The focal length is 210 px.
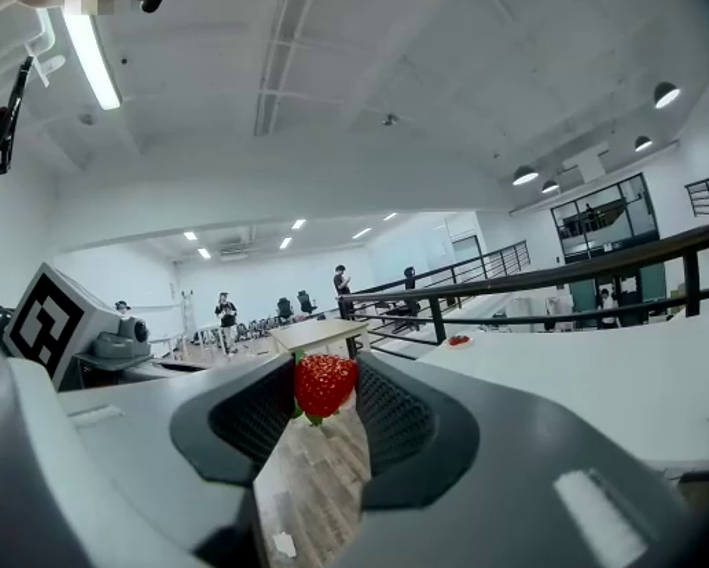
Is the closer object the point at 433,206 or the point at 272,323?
the point at 433,206

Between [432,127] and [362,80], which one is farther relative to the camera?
[432,127]

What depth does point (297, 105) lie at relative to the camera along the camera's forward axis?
6.880ft

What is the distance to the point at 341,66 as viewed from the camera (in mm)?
1668

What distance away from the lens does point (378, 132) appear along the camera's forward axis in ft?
10.339

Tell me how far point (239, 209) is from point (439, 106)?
3.537 m

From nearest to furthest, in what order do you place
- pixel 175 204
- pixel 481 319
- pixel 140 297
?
pixel 481 319
pixel 175 204
pixel 140 297

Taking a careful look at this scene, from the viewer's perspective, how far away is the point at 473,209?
183.49 inches

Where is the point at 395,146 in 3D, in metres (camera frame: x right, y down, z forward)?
(0.814, -2.509, 3.331)

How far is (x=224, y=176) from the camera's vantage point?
2053mm

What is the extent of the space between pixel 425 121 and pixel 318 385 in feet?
14.073

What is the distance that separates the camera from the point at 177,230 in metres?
1.849

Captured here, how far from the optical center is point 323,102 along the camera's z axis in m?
2.163

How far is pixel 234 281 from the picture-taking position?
19.206ft

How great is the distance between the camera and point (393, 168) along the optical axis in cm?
329.8

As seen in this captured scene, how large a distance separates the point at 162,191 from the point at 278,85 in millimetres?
1885

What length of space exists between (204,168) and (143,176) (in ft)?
2.683

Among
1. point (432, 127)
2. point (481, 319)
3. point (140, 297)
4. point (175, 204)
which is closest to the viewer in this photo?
point (481, 319)

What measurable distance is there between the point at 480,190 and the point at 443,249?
77.81 inches

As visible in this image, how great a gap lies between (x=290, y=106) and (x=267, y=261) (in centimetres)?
492.8

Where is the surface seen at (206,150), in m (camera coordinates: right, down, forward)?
(-1.892, -1.690, 1.927)

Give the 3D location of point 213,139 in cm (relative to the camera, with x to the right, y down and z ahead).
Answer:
(-184.9, -188.6, 195.9)

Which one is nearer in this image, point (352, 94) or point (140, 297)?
point (352, 94)
